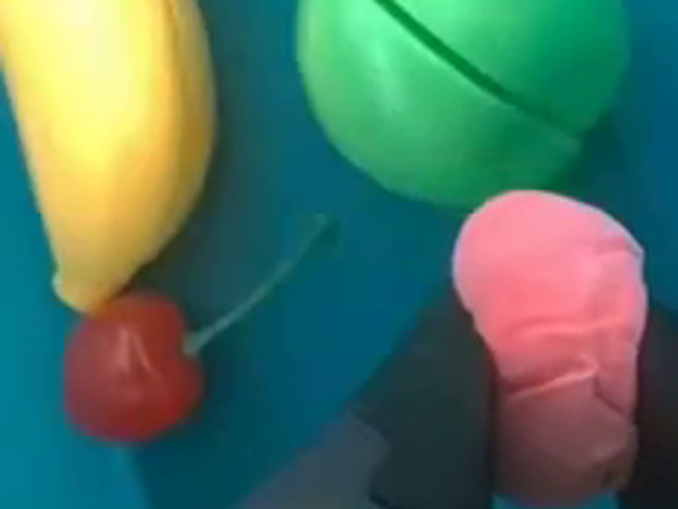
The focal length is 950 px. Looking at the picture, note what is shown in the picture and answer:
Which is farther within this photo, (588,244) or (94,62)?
(94,62)

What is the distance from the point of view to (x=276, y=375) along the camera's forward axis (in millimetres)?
181

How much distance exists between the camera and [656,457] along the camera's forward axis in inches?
3.03

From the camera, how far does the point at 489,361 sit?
0.081 meters

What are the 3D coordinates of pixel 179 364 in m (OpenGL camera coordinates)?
(-0.028, -0.019, -0.174)

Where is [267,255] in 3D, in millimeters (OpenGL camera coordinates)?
(-13, 0, -181)

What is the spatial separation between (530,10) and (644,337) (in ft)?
0.185

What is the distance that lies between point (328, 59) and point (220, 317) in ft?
0.204

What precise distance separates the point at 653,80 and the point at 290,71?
7.1 cm

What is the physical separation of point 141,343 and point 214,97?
1.74 inches

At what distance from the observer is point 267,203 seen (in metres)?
0.181

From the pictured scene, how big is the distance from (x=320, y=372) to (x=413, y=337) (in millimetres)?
95

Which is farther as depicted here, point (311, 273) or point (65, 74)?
point (311, 273)

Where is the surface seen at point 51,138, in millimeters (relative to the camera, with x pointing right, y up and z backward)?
(-45, 19, -155)

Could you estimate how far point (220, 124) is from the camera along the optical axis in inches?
7.17

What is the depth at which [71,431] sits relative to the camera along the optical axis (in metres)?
0.171

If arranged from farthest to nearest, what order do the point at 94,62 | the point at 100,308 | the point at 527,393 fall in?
the point at 100,308 → the point at 94,62 → the point at 527,393

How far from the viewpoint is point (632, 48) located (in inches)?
5.47

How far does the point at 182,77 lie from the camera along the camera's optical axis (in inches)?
6.17

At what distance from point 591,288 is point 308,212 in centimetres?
9.5

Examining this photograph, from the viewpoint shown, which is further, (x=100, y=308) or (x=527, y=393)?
(x=100, y=308)

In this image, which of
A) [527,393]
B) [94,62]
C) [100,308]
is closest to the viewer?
[527,393]

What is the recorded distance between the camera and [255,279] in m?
0.181
